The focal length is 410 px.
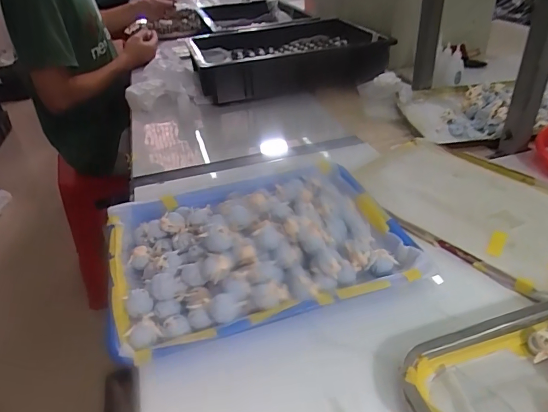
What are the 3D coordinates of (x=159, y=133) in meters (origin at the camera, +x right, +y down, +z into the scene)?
(-0.282, -0.177, 1.011)

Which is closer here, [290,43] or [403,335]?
[403,335]

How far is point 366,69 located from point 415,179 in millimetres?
482

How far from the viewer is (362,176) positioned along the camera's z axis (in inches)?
24.86

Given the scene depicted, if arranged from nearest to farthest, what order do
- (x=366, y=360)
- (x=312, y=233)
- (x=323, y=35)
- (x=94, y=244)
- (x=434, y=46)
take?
(x=366, y=360) < (x=312, y=233) < (x=434, y=46) < (x=323, y=35) < (x=94, y=244)

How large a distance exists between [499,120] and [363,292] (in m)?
0.493

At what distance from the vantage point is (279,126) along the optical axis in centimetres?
100.2

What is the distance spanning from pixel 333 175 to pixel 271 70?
1.468 feet

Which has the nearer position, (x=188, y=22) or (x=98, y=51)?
(x=98, y=51)

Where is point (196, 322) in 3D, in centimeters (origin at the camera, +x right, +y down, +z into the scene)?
(-7.5, 11.2, 39.4)

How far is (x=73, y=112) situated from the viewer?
112.4 cm

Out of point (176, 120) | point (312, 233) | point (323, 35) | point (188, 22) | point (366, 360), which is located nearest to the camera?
point (366, 360)

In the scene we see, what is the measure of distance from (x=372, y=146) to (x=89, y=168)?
0.884 m

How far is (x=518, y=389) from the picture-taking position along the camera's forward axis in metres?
0.349

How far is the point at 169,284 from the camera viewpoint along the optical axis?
1.359ft

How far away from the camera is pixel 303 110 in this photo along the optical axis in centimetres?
102.8

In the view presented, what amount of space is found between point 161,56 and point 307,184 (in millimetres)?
725

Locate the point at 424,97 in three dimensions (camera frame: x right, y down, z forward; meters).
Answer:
(0.320, -0.230, 0.872)

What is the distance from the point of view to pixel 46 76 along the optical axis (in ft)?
3.594

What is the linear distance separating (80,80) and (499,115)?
962mm

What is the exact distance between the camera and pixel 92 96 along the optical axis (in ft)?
3.403

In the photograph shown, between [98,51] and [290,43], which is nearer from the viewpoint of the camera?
[98,51]

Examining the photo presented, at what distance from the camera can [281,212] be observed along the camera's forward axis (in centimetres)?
50.9
